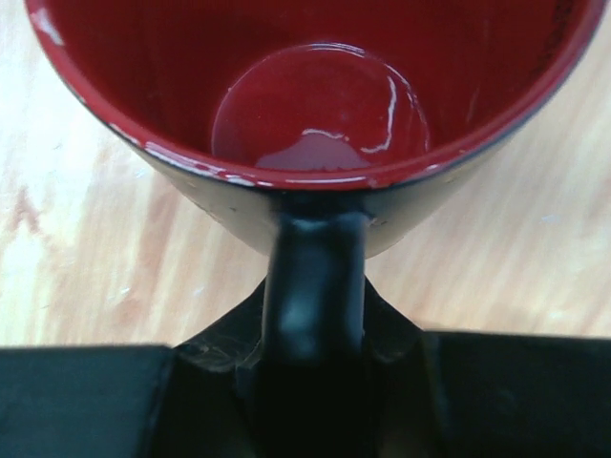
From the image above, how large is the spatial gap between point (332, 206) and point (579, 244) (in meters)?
0.283

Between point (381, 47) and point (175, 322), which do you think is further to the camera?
point (175, 322)

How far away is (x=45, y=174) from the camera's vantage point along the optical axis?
0.673ft

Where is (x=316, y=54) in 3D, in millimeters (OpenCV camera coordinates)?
(5, -70, 163)

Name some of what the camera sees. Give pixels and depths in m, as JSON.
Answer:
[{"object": "glossy mug", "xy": [321, 105], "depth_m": 0.161}]

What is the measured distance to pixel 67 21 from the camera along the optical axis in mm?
75

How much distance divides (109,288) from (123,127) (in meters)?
0.192

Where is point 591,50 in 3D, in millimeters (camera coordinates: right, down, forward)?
(167, -104, 232)

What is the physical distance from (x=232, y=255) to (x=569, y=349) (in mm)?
213

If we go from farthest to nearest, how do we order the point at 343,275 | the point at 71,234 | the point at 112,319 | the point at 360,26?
the point at 112,319 → the point at 71,234 → the point at 360,26 → the point at 343,275

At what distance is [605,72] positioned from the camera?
23.8 centimetres

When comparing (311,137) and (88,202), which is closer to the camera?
(311,137)

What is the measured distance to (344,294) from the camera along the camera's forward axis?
71 millimetres

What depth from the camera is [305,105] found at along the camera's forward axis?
16.1cm

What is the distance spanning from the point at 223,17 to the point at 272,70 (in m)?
0.029

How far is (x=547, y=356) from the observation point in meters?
0.034

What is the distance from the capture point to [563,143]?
25.0 cm

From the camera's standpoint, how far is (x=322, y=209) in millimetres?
70
